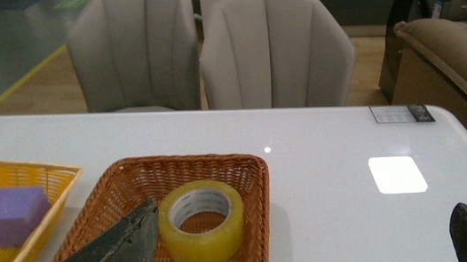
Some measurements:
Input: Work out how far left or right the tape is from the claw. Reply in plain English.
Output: Measured sideways from the fingers, the position of the tape is 9.4 cm to the left.
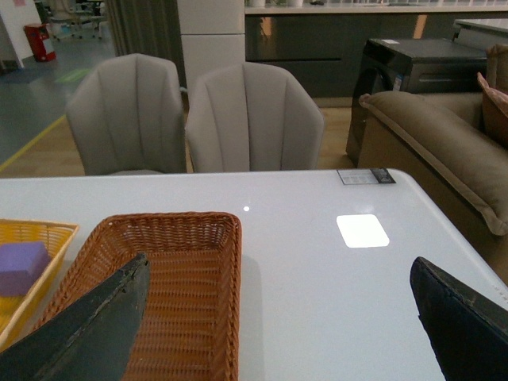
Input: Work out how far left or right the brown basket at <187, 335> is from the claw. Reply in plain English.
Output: Measured sideways from the fingers, the position of the brown basket at <187, 335> is 9.9 cm to the left.
